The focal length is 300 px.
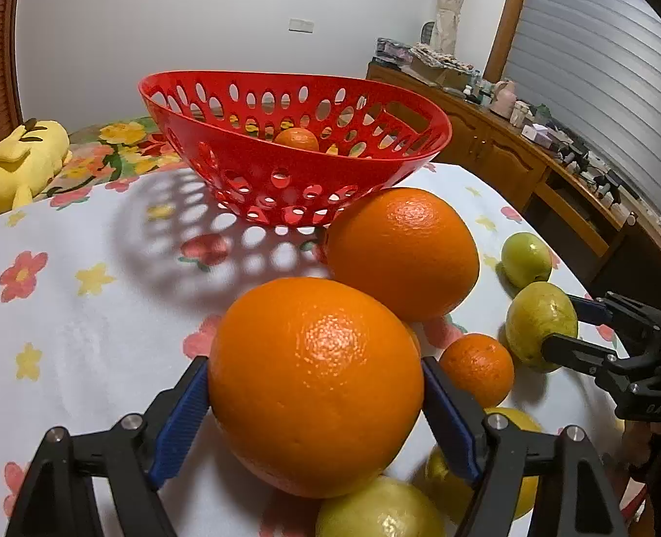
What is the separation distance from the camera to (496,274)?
0.252m

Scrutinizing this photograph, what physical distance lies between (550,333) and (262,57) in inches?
83.25

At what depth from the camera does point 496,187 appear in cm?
129.5

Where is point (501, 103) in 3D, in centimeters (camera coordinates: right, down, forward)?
(99.6, -95.4, 132.4)

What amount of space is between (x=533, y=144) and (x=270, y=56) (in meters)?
1.663

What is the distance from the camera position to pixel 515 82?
1.364m

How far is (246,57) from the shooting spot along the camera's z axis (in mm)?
1538

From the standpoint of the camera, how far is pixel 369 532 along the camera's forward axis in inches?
2.65

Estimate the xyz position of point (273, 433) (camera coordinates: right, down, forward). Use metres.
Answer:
(-0.016, 0.046, 0.073)

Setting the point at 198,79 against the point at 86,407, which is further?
the point at 198,79

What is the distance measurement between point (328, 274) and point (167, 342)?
0.113 meters

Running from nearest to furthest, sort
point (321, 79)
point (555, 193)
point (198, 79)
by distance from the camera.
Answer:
point (198, 79) → point (321, 79) → point (555, 193)

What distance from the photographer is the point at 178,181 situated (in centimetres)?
24.6

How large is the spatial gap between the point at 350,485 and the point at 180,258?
0.171m

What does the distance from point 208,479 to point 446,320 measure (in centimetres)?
17.7

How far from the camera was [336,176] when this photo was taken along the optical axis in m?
0.150

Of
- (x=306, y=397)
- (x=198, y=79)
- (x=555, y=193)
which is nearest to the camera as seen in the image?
(x=306, y=397)

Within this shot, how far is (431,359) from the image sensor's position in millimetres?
106

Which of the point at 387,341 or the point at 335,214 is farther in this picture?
the point at 335,214

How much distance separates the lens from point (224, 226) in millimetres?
216

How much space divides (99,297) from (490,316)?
0.280m

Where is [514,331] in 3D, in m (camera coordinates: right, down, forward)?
(0.124, 0.041, 0.169)

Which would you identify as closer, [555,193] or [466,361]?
[466,361]
